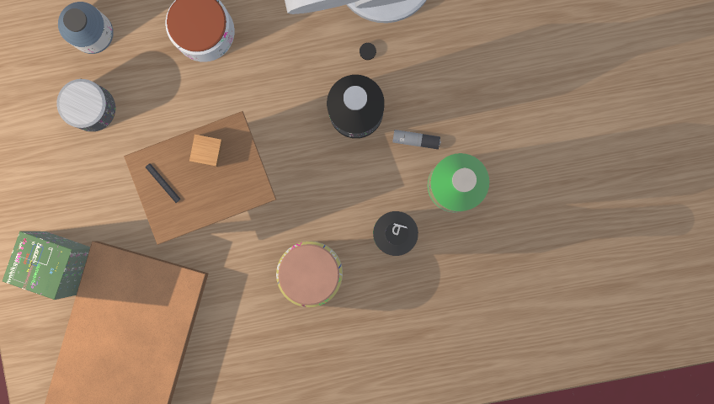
What's the camera depth reading for the can seen at (86, 105) (m)?
2.84 m

distance camera point (303, 12)
Use m.
2.70 m

whats closer to the camera point (442, 358) or point (0, 384)
Point (442, 358)

In this picture, how far from the camera is point (214, 168) (m)?
2.82 m

So how far away from us is the bottle seen at (355, 106) in this picture (m)?
2.66 m

Less than 1.5 m between the lens and the battery seen at (416, 139)? (Y/N)
N

